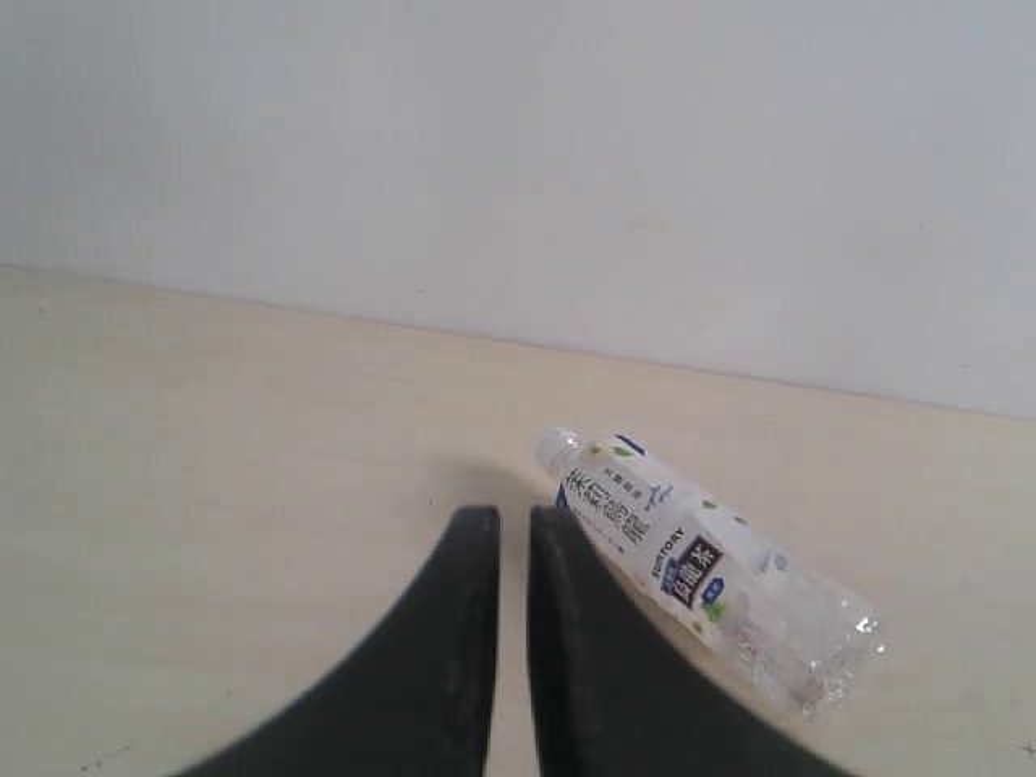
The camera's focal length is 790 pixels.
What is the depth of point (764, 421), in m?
0.662
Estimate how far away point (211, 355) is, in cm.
59.6
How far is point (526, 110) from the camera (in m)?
0.610
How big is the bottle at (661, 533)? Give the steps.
Actual size ~ 21.4 cm
Endpoints: (540, 442), (856, 679)
Apparent size = sqrt((856 - 540)**2 + (679 - 442)**2) = 395 px
